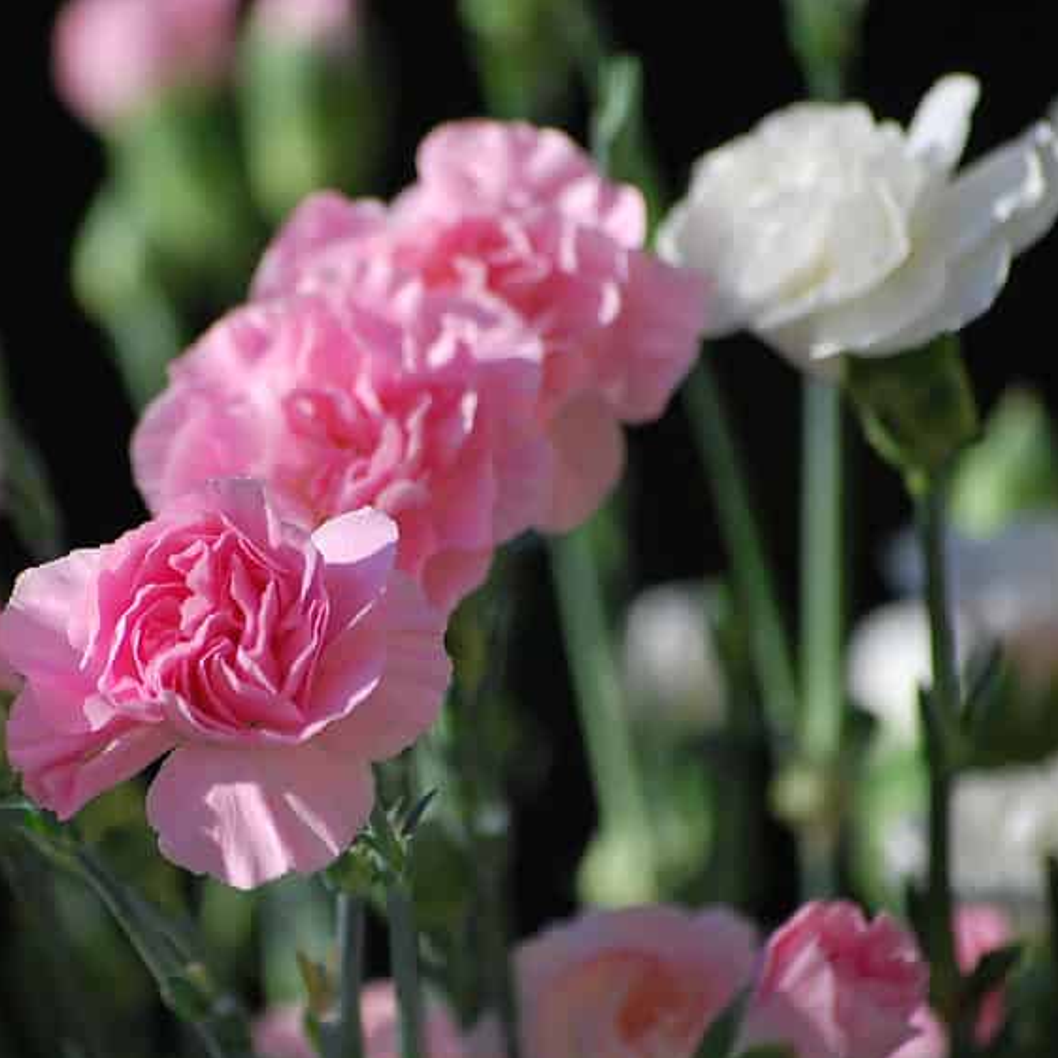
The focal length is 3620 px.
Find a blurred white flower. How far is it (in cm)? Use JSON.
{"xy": [860, 225], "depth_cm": 44.3}
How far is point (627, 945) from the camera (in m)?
0.464
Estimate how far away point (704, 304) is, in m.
0.445
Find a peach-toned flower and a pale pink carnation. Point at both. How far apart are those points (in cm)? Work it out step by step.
Peach-toned flower: at (227, 677), depth ≈ 38.2 cm
Pale pink carnation: at (534, 272), depth ≈ 43.8 cm
Gap across the image ≈ 6.1 cm
Depth gap = 43.8 - 38.2 = 5.6 cm
Straight-line distance = √(gap across the image² + depth gap²) = √(6.1² + 5.6²) = 8.3 cm
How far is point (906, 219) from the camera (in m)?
0.450
